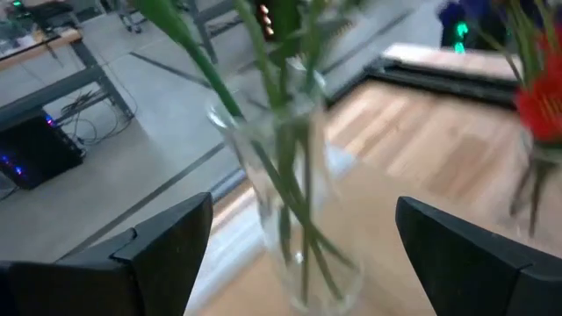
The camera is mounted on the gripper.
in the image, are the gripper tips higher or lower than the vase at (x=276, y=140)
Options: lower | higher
lower
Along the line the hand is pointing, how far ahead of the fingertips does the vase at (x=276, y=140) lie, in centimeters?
0.5 centimeters
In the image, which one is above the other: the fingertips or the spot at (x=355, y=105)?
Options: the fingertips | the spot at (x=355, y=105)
the spot at (x=355, y=105)
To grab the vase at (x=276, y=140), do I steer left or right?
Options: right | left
left
